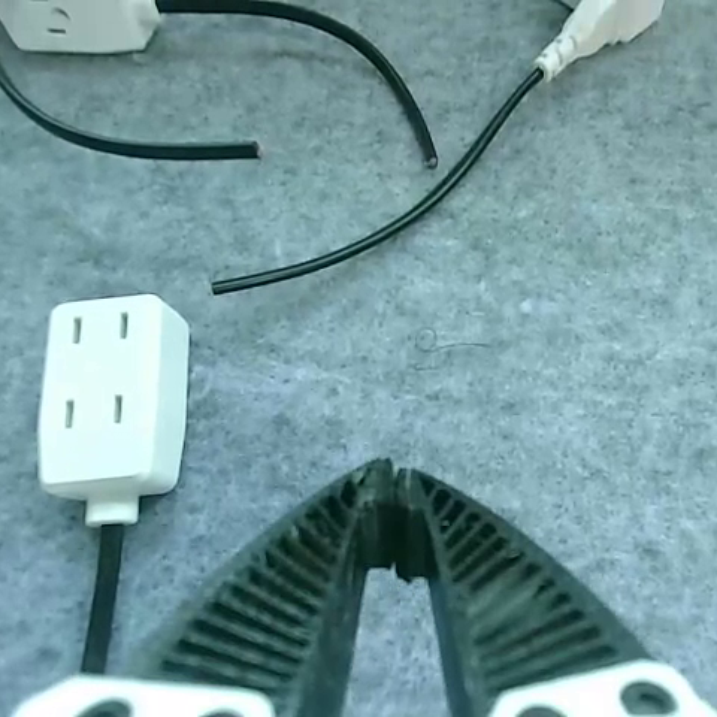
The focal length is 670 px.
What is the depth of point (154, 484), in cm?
16.2
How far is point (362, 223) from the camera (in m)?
0.21
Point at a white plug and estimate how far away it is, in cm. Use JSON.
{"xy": [112, 418], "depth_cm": 16.1}
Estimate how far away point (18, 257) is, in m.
0.20
